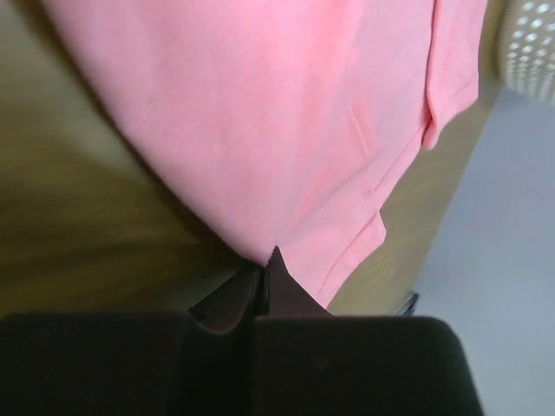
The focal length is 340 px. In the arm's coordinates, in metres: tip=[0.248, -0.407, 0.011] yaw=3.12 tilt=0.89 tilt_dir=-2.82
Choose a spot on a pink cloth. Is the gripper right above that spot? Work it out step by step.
Pink cloth: pixel (282, 114)
Going straight down, the gripper lands at: (263, 247)
Gap right in the picture: about 0.008 m
Gap up in the picture: about 0.059 m
Picture right, in the arm's axes = (cos(yaw), sin(yaw)) = (cos(3.12), sin(3.12)) = (-1.000, 0.022)
Picture up, in the arm's axes = (-sin(yaw), cos(yaw)) = (-0.022, -1.000)
Move = gap right * picture right + gap up * picture up = 0.008 * (-1.000, 0.022) + 0.059 * (-0.022, -1.000) = (-0.009, -0.059) m
Target = tip + move = (0.248, -0.407) + (-0.009, -0.059) = (0.239, -0.466) m
Length of the move = sqrt((-0.009)^2 + (-0.059)^2) = 0.060 m
Lined up (within 0.02 m)? 0.060 >= 0.02, so no
